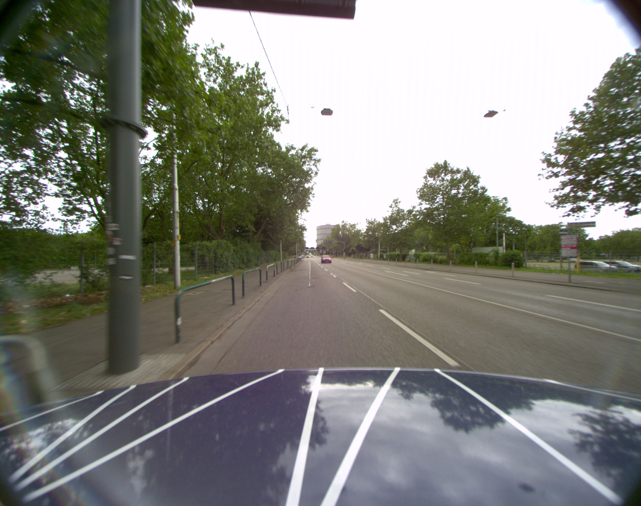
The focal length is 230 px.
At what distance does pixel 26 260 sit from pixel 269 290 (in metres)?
7.68

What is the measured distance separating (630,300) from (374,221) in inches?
1786

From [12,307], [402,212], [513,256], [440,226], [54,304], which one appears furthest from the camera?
[402,212]

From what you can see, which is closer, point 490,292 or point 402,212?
point 490,292

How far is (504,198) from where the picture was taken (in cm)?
4707

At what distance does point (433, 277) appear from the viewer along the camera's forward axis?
15404 mm

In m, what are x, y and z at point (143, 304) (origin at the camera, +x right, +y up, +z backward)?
(-5.81, -1.61, -7.33)

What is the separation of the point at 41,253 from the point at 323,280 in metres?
11.8

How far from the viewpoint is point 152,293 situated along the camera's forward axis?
9853 mm

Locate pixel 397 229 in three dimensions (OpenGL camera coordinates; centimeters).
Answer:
(1275, 443, -3798)

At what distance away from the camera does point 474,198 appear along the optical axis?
26.9m

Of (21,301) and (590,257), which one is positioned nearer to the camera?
(21,301)

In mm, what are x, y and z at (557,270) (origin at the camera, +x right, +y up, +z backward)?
(16851, -1108, -16102)

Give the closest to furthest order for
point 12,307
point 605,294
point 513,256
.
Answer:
point 12,307 < point 605,294 < point 513,256

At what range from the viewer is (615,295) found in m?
9.00

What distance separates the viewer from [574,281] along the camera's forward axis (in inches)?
484

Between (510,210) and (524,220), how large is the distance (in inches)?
122

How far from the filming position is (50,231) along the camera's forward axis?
1491 cm

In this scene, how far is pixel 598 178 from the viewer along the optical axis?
10155 mm

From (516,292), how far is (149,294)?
50.5 ft

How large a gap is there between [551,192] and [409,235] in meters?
26.7

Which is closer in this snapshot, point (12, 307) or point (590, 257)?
point (12, 307)

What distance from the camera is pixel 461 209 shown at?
24.5 metres
